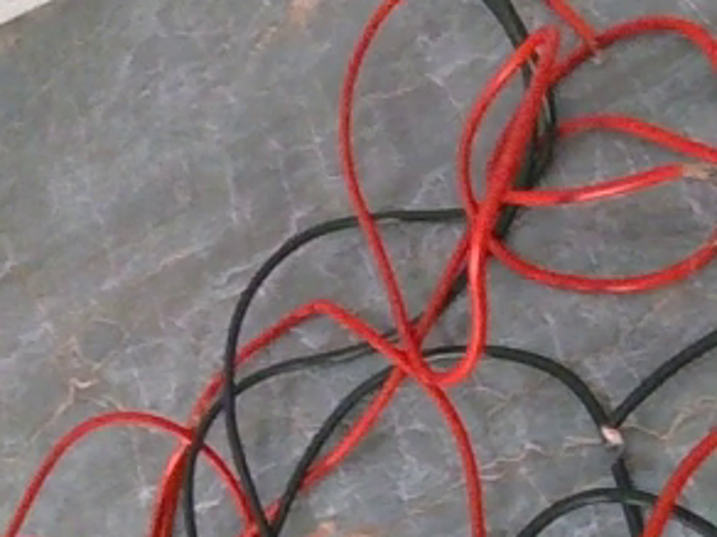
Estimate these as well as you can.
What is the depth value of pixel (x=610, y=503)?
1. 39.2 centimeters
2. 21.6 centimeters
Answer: 2. 21.6 centimeters
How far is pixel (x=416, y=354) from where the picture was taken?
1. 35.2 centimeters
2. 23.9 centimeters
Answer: 2. 23.9 centimeters
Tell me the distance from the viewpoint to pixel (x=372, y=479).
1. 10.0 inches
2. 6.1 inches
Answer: 1. 10.0 inches
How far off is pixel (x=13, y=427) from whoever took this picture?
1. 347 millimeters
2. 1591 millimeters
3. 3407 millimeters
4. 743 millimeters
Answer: 1. 347 millimeters
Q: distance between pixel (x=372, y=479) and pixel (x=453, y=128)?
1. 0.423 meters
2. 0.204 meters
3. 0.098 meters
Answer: 3. 0.098 meters
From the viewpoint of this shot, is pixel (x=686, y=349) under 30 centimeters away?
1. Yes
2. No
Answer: 1. Yes
